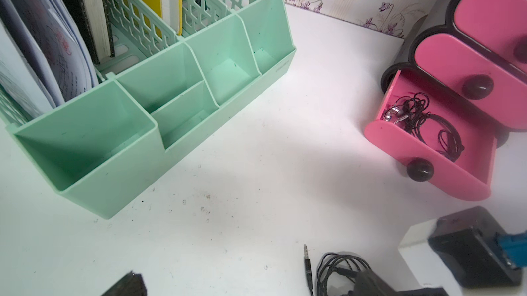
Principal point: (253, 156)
> How far and in which direction is the round black knob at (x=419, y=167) from the gripper's fingertips? Give it as x, y, z in inches using camera axes x right, y down, z forward.
9.0, -1.4, 8.2
